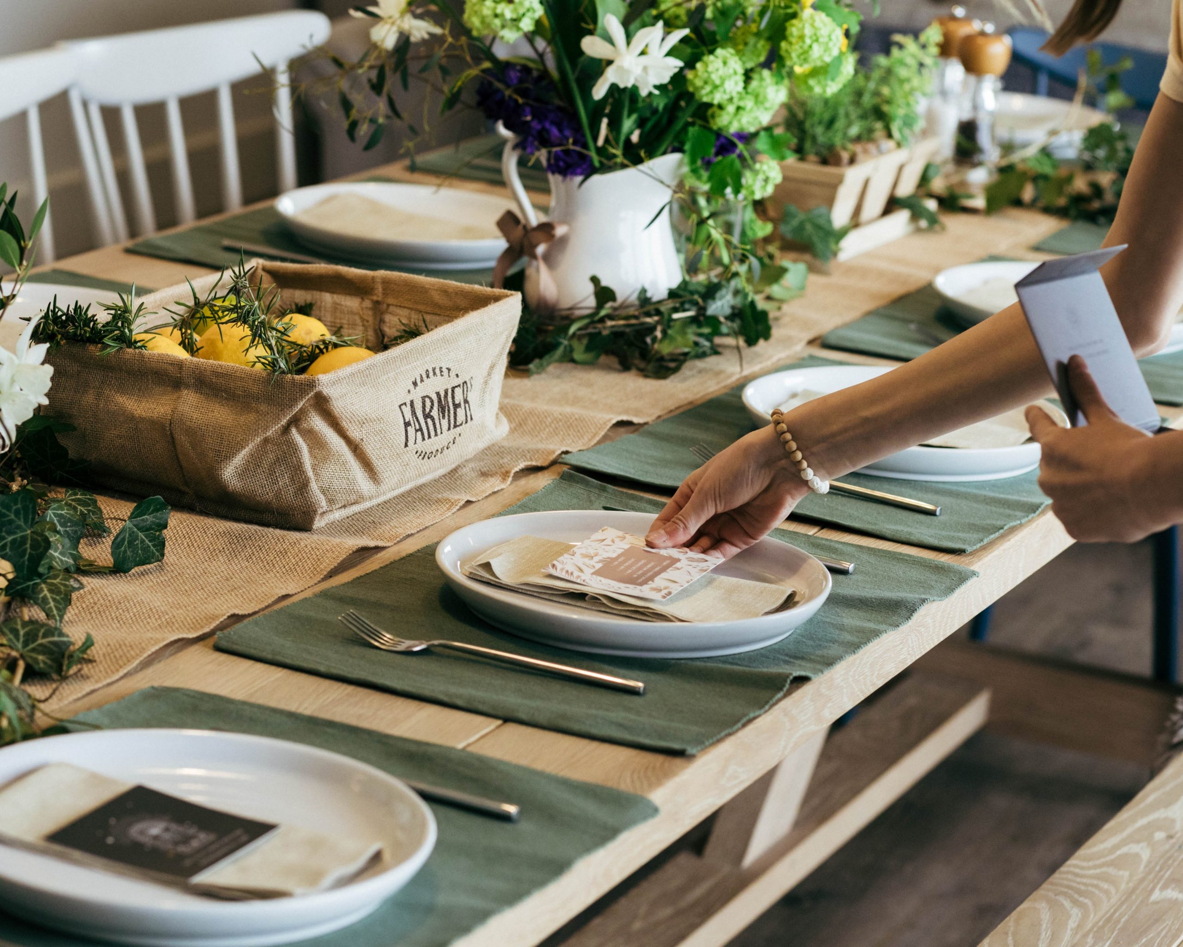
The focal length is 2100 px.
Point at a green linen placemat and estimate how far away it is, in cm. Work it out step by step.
Position in the image: (583, 708)
Endpoints: (222, 649), (974, 572)
Size in pixels = √((974 - 222)² + (649 - 572)²) = 756 px
True size ≈ 49.7 cm
Distance = focal length × true size / size in pixels = 2100 × 49.7 / 756 = 138.1 cm
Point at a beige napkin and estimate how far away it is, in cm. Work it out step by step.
Position in the image: (678, 607)
Endpoints: (465, 565), (787, 605)
Size in pixels = √((787 - 465)² + (605 - 565)²) = 324 px
True size ≈ 22.0 cm
Distance = focal length × true size / size in pixels = 2100 × 22.0 / 324 = 142.6 cm
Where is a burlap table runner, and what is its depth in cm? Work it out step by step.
Position in the image: (536, 438)
Endpoints: (60, 694), (1054, 218)
Size in pixels = √((1054 - 60)² + (694 - 218)²) = 1102 px
True size ≈ 88.1 cm
Distance = focal length × true size / size in pixels = 2100 × 88.1 / 1102 = 167.9 cm
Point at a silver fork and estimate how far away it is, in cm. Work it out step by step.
Position in the image: (474, 649)
Endpoints: (337, 618), (643, 687)
Size in pixels = √((643 - 337)² + (687 - 618)²) = 314 px
True size ≈ 20.6 cm
Distance = focal length × true size / size in pixels = 2100 × 20.6 / 314 = 137.8 cm
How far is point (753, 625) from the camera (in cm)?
137.5
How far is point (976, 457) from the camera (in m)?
1.711
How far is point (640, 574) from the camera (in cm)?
143.6
